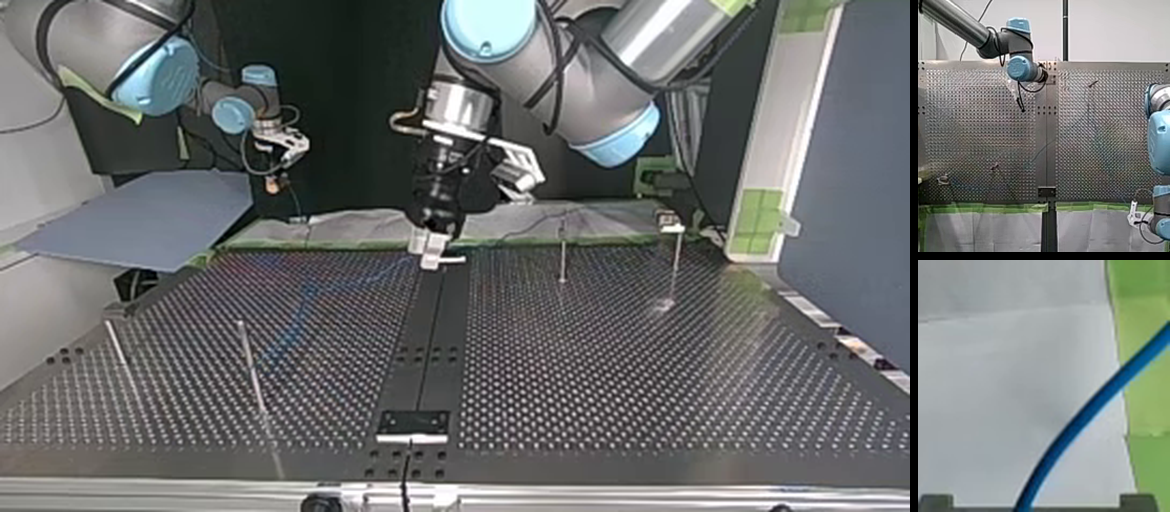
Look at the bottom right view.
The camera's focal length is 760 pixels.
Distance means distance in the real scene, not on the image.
straight-line distance the spot at pixel [1161, 412] to the spot at pixel [1118, 409]	0.02 m
closest between the spot at pixel [936, 435] and the spot at pixel [1047, 324]	The spot at pixel [1047, 324]
camera depth of the spot at pixel [992, 427]	0.37 m
camera range to the spot at pixel [1070, 306]	0.32 m
the spot at pixel [1161, 412] depth estimate	0.34 m
